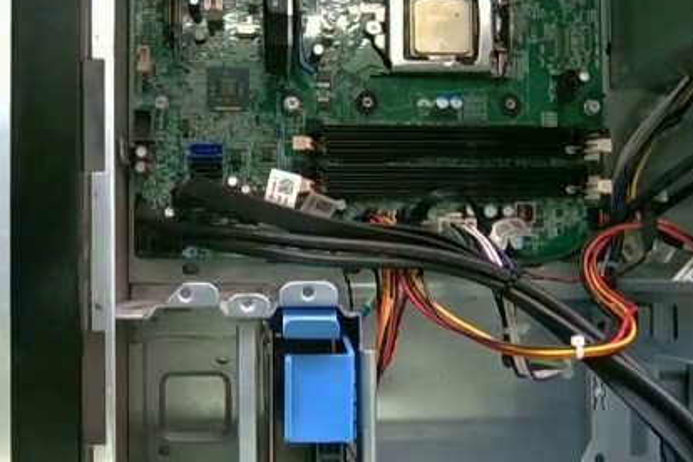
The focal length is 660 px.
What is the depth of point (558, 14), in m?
0.346
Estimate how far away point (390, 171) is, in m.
0.334
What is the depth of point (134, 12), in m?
0.336
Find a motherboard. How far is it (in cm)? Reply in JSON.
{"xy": [367, 35], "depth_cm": 34.0}
